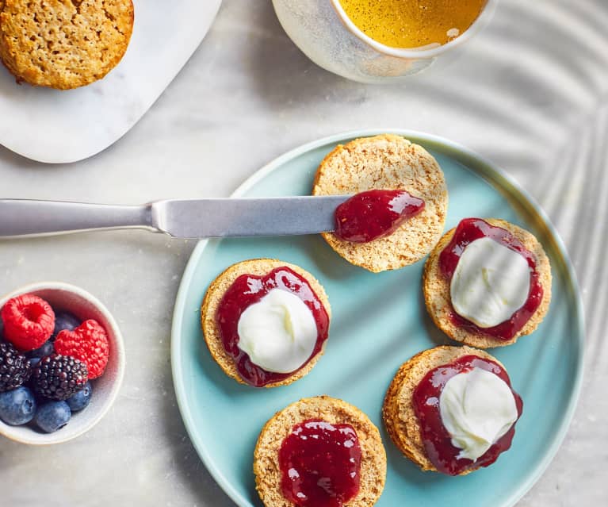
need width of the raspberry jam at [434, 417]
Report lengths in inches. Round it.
2 inches
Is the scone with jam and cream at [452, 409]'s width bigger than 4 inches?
nope
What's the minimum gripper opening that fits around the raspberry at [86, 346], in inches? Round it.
1 inch
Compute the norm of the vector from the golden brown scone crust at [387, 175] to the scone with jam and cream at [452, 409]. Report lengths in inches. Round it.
4 inches
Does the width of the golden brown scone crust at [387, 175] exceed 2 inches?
yep
